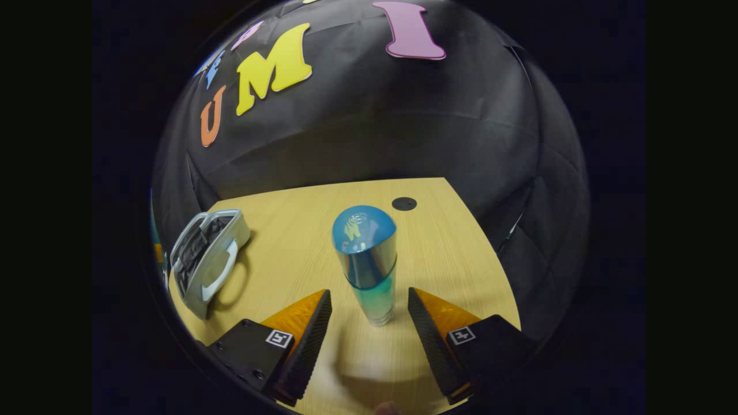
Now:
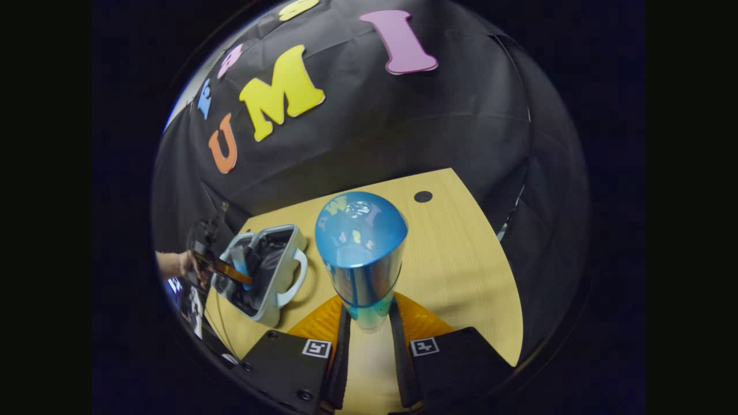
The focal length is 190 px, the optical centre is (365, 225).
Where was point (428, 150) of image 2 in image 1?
[420, 148]
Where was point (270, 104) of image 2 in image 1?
[259, 77]
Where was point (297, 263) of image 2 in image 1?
[228, 256]
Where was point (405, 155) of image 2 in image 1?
[392, 151]
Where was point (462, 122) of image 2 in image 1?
[466, 123]
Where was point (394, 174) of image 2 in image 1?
[375, 172]
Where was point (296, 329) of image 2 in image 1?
on the gripper
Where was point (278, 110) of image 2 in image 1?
[263, 83]
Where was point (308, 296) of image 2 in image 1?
[230, 298]
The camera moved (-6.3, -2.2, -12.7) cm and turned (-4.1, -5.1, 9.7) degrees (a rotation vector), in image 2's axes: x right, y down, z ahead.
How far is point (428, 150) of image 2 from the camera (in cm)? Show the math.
Same point in image 1: (420, 148)
Lens distortion: too large to triangulate
Depth by eye ≈ 62.2 cm
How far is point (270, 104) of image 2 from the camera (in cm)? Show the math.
Same point in image 1: (259, 77)
Lens distortion: too large to triangulate
Depth by eye ≈ 50.1 cm
